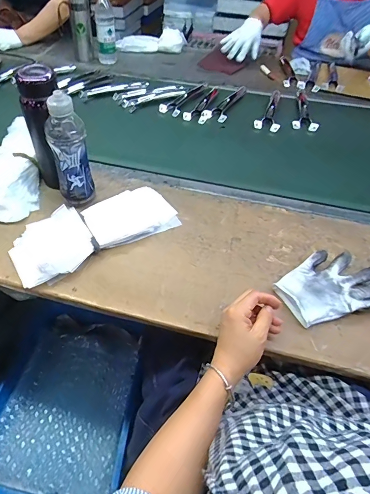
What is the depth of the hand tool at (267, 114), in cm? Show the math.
Edge pixels: (279, 91), (254, 129)
Actual size across the view ≈ 12.8 cm
Size in pixels = sqrt((279 - 254)^2 + (129 - 91)^2) = 45 px
Focal length ≈ 340 px
Depth = focal length * actual size / size in pixels = 340 * 12.8 / 45 = 96.7 cm
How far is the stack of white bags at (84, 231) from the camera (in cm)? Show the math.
Edge pixels: (12, 264), (164, 199)
Actual size across the view ≈ 30.7 cm
Size in pixels = sqrt((164 - 12)^2 + (264 - 199)^2) = 165 px
Depth = focal length * actual size / size in pixels = 340 * 30.7 / 165 = 63.3 cm
